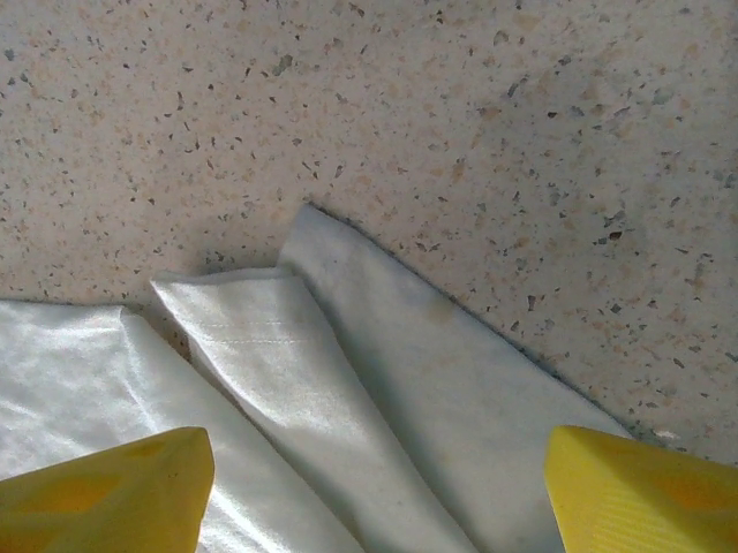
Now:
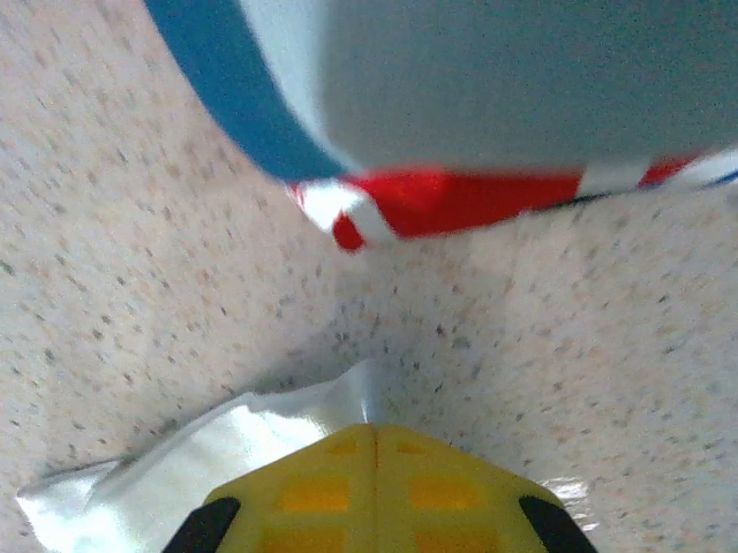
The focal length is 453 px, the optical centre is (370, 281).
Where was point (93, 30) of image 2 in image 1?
out of view
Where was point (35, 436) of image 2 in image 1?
[144, 82]
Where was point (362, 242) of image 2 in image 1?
out of view
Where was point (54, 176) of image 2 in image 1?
out of view
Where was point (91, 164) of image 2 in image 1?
out of view
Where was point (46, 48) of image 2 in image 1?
out of view
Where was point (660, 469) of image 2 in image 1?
out of view
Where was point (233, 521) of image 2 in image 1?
on the gripper
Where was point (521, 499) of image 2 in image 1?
on the gripper
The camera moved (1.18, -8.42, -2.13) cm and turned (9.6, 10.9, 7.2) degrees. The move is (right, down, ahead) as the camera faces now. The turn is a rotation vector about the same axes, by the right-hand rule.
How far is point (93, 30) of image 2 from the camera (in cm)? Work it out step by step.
Match in image 1: out of view, so can't triangulate
Depth ≈ 13.1 cm
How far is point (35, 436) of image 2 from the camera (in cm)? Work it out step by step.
Match in image 1: (144, 82)
Lens distortion: small
With the camera's turn undone = (144, 82) rotated by (-9.6, -10.9, -7.2) degrees = (20, 185)
Disparity in y = 185 - 436 = -251 px
Pixels from centre = 185 - 281 = -96 px
Depth = (focal length * move down - pixels from centre * move ahead) / disparity = (453 * (-8.42) - (-96) * (-2.13)) / (-251) = (-3814.26 - 204.48) / (-251) = -4018.74 / (-251) = 16.0 cm
